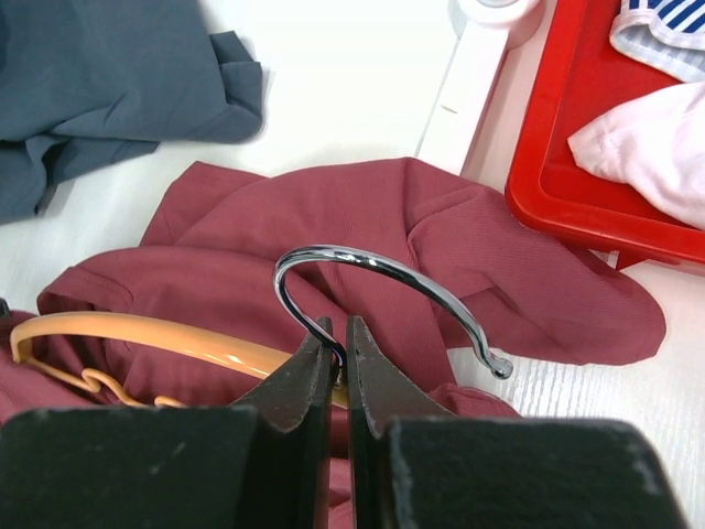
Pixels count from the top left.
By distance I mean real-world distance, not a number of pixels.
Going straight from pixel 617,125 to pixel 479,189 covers 96 millimetres.
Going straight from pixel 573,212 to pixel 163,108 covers 271 millimetres.
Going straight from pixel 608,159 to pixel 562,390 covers 138 millimetres.
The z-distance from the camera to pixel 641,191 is 243 millimetres.
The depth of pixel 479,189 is 234 millimetres.
